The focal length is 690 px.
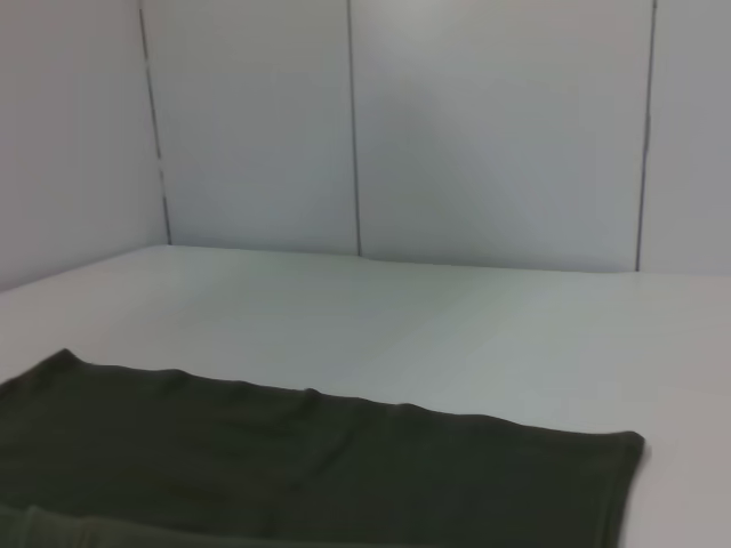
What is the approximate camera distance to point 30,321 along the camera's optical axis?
0.82 meters

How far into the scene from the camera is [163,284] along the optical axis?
3.163ft

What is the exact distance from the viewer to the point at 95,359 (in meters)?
0.69

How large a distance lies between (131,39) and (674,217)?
0.87 metres

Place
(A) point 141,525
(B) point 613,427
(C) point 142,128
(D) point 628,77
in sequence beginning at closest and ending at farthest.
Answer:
(A) point 141,525 → (B) point 613,427 → (D) point 628,77 → (C) point 142,128

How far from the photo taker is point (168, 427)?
0.53m

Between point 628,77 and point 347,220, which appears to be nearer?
point 628,77

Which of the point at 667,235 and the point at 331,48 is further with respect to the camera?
the point at 331,48

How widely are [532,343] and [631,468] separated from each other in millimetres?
240

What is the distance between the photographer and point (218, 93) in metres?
1.11

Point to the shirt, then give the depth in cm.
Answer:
(286,457), 47.8 cm

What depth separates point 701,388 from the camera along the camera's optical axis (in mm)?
561

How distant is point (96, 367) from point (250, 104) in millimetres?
562

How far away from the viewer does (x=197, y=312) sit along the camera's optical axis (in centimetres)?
82.7

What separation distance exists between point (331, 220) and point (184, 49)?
0.37 meters

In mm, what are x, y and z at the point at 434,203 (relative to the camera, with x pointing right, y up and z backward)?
(90, 106, -991)

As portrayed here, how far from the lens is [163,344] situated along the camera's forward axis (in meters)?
0.72

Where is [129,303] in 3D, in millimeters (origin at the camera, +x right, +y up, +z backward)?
(-306, -33, -880)
